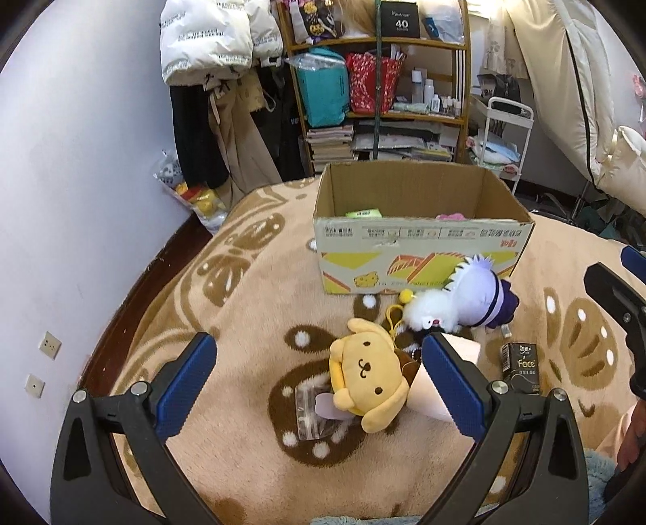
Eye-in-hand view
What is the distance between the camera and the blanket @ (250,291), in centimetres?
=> Depth: 33.1 centimetres.
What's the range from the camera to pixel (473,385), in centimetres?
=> Close to 6.6 centimetres.
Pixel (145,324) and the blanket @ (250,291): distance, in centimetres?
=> 25.1 centimetres or so.
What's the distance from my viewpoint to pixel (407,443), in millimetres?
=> Roughly 185 millimetres from the viewpoint.
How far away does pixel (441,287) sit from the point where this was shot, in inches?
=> It's about 10.7 inches away.
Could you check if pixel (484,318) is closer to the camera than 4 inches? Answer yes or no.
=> No.
